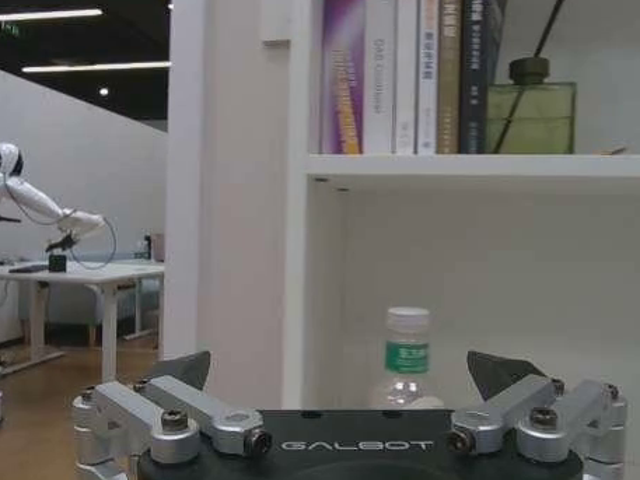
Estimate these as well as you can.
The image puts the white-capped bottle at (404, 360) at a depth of 0.505 m.
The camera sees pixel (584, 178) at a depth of 0.479 m.
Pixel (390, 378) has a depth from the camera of 0.516 m.
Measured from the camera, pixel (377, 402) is 0.514 m away.
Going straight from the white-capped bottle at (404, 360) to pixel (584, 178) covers 0.224 m.
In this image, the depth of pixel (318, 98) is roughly 0.541 m.
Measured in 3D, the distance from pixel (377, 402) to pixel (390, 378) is 0.025 m.
